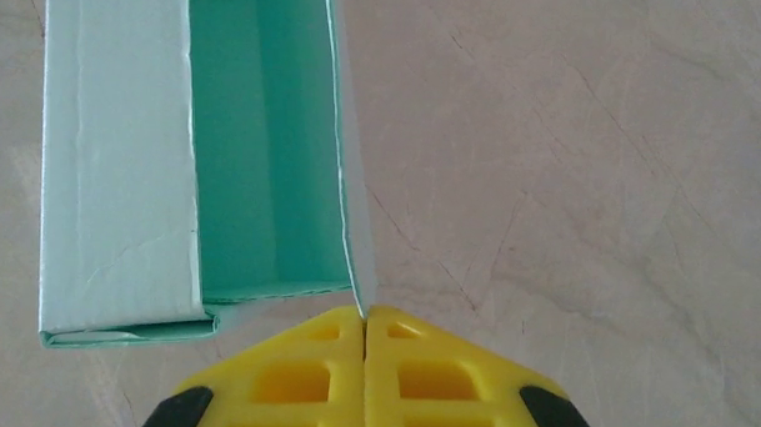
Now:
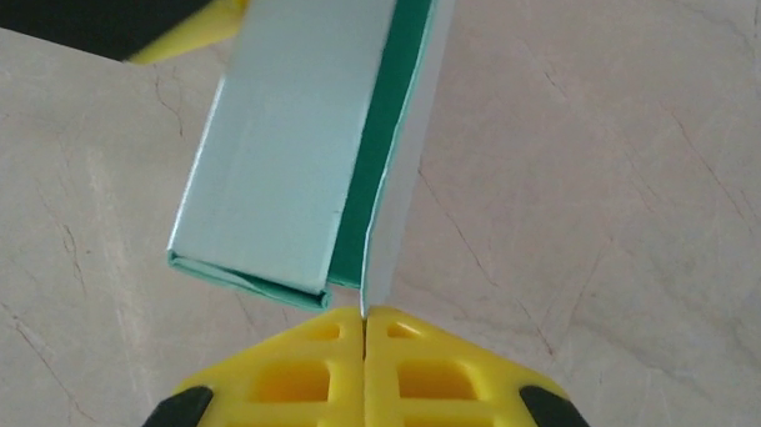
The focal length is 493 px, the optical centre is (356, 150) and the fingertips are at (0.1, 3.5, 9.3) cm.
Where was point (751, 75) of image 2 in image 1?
[646, 26]
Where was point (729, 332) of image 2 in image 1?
[639, 270]
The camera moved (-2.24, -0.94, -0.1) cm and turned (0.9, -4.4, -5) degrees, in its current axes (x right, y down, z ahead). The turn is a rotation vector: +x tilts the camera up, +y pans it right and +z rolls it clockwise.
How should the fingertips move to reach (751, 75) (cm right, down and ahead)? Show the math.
In image 1: (646, 26)
Lens distortion: small
Corrected for the turn = (646, 26) rotated by (-0.9, 4.4, 5) degrees = (708, 57)
Shift in x = 708 - 751 = -43 px
Pixels from centre = 708 - 356 = 352 px
Depth = (focal length * move right - pixels from centre * move ahead) / shift = (493 * (-2.24) - 352 * (-0.1)) / (-43) = (-1104.32 - (-35.2)) / (-43) = -1069.12 / (-43) = 24.9 cm
Right of the camera ≈ 20.3 cm
Down from the camera ≈ -3.8 cm
Offset = (right, down, depth) - fingertips = (20.3, -3.8, 24.9) - (0.1, 3.5, 9.3) = (20.2, -7.3, 15.6) cm
Between the fingers? no
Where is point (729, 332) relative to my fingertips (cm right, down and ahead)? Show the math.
In image 1: (639, 270)
Lens distortion: small
Corrected for the turn = (639, 270) rotated by (-0.9, 4.4, 5) degrees = (680, 312)
Shift in x = 680 - 729 = -49 px
Pixels from centre = 680 - 356 = 324 px
Depth = (focal length * move right - pixels from centre * move ahead) / shift = (493 * (-2.24) - 324 * (-0.1)) / (-49) = (-1104.32 - (-32.4)) / (-49) = -1071.92 / (-49) = 21.9 cm
Right of the camera ≈ 16.8 cm
Down from the camera ≈ 8.2 cm
Offset = (right, down, depth) - fingertips = (16.8, 8.2, 21.9) - (0.1, 3.5, 9.3) = (16.7, 4.7, 12.6) cm
Between the fingers? no
